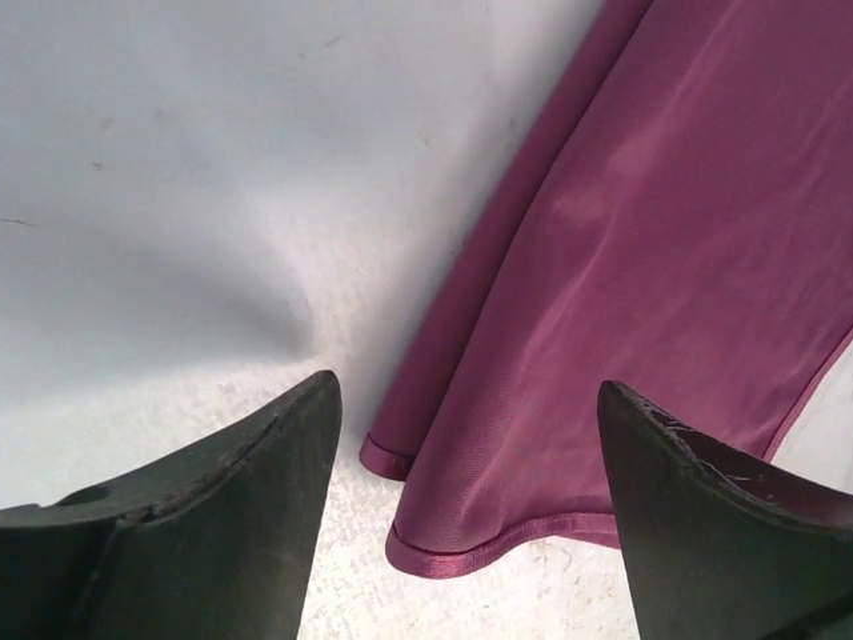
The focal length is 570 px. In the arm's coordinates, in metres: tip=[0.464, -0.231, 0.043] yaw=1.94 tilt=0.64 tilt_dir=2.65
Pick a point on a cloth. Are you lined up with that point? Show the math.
Cloth: pixel (776, 152)
Going straight down, the gripper lands at: (426, 352)
Error right in the image ≈ 0.146 m
Error up in the image ≈ 0.043 m
Image right, in the arm's axes = (cos(yaw), sin(yaw)) = (cos(1.94), sin(1.94)) = (-0.361, 0.933)
Image up, in the arm's axes = (-sin(yaw), cos(yaw)) = (-0.933, -0.361)
Move = error right × image right + error up × image up = 0.146 × (-0.361, 0.933) + 0.043 × (-0.933, -0.361) = (-0.093, 0.121) m
Target = tip + move = (0.464, -0.231) + (-0.093, 0.121) = (0.371, -0.110) m
Length of the move = √((-0.093)² + 0.121²) = 0.153 m
Lined up (within 0.02 m)? 0.153 ≥ 0.02, so no
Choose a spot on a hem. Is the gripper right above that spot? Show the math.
Hem: pixel (591, 527)
Going straight down, the gripper lands at: (426, 352)
Error right in the image ≈ 0.077 m
Error up in the image ≈ -0.112 m
Image right, in the arm's axes = (cos(yaw), sin(yaw)) = (cos(1.94), sin(1.94)) = (-0.361, 0.933)
Image up, in the arm's axes = (-sin(yaw), cos(yaw)) = (-0.933, -0.361)
Move = error right × image right + error up × image up = 0.077 × (-0.361, 0.933) + (-0.112) × (-0.933, -0.361) = (0.077, 0.112) m
Target = tip + move = (0.464, -0.231) + (0.077, 0.112) = (0.541, -0.119) m
Length of the move = √(0.077² + 0.112²) = 0.136 m
Lined up (within 0.02 m)? 0.136 ≥ 0.02, so no
